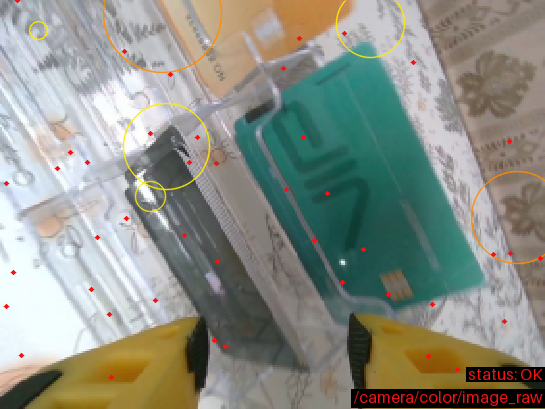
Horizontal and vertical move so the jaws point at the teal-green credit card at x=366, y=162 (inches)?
Shift 1.1 in to the right and 1.5 in up.
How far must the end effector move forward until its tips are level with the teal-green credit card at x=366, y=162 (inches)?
1.3 in.
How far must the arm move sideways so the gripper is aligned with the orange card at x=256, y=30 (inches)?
Estimate: 0.3 in to the left.
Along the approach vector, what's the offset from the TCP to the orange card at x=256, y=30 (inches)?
Still 1.8 in.
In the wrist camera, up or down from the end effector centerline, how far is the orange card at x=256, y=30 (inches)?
Nudge it 3.0 in up.
